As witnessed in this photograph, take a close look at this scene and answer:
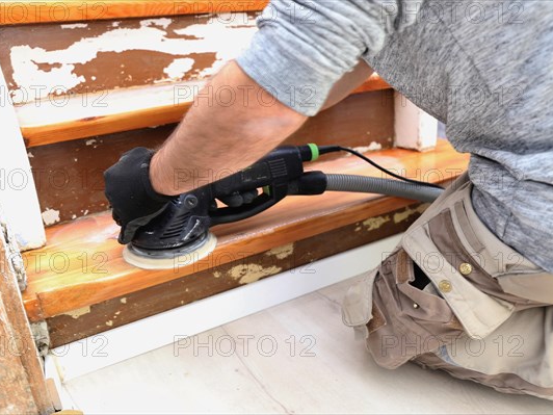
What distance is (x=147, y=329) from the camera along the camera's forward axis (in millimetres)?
1056

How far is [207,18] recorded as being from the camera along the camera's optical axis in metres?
1.20

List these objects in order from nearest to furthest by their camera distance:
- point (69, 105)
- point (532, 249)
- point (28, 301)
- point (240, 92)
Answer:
point (240, 92)
point (532, 249)
point (28, 301)
point (69, 105)

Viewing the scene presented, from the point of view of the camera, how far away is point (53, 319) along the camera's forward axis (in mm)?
950

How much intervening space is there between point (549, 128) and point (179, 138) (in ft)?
1.61

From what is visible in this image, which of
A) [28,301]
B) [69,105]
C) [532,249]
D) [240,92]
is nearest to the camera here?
[240,92]

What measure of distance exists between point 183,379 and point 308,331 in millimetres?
291

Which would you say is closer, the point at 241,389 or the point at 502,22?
the point at 502,22

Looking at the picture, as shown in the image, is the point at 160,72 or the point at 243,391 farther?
the point at 160,72

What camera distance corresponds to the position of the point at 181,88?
3.75 ft

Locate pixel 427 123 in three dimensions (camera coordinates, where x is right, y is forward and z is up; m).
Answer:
(0.45, 1.47, 0.25)

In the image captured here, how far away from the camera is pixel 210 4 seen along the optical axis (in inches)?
45.9

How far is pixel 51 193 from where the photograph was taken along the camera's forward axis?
1.09 m

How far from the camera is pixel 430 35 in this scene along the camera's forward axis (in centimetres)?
67

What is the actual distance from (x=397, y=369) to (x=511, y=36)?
2.15 feet

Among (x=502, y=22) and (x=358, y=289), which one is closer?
(x=502, y=22)

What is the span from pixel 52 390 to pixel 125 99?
601 millimetres

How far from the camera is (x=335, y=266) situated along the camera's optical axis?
1.27 meters

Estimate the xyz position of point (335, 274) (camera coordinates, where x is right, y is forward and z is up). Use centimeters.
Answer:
(15, 128, -17)

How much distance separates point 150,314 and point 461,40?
79 centimetres

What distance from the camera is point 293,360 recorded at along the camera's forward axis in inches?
40.5

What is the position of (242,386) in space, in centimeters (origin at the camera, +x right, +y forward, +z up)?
(-7, 97, -35)

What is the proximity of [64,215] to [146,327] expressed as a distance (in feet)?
1.07
